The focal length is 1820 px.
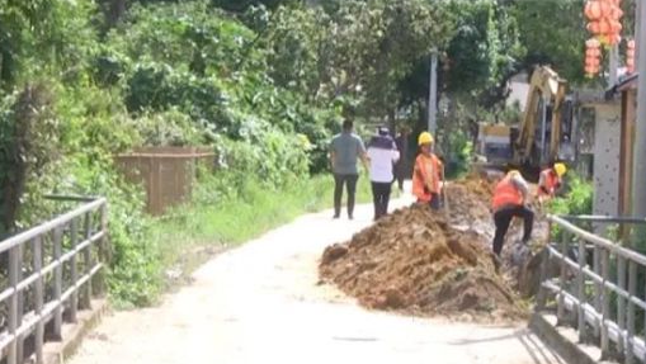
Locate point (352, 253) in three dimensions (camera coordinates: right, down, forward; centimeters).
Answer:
(41, 100, 2548)

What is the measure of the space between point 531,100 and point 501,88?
22.5 metres

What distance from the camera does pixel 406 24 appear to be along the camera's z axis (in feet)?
189

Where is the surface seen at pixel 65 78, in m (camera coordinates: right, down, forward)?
(-3.00, -1.21, 21.23)

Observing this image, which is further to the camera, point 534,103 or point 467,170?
point 467,170

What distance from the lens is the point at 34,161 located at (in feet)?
59.3

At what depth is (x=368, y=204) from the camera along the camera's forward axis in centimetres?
4138

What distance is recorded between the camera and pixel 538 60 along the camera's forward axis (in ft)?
241

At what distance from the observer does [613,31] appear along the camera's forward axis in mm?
32488

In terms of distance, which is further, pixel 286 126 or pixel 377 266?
pixel 286 126

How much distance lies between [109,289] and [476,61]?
46.0 meters

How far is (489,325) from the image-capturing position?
65.5 feet

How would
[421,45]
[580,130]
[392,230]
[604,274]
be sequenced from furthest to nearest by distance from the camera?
[421,45], [580,130], [392,230], [604,274]

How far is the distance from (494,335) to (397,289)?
302 centimetres

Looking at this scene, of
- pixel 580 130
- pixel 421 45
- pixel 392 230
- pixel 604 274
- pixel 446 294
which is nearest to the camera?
pixel 604 274

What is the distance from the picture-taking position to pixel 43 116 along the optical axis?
18.1 metres

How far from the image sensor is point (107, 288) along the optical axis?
19.6 m

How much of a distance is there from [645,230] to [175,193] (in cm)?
1563

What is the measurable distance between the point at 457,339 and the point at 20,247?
6.72 m

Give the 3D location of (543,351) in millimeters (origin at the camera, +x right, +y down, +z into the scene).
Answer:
(2111, 1626, 17339)

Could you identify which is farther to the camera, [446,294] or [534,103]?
[534,103]

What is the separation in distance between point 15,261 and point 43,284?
5.66ft

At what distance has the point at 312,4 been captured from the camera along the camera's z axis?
6705cm
